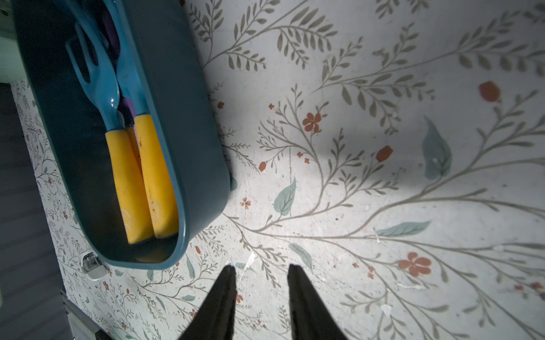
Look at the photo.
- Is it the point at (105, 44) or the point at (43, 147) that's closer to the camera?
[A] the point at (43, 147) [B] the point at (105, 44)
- B
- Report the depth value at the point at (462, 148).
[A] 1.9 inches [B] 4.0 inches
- B
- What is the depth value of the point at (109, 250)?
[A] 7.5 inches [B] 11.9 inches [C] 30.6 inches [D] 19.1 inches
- A
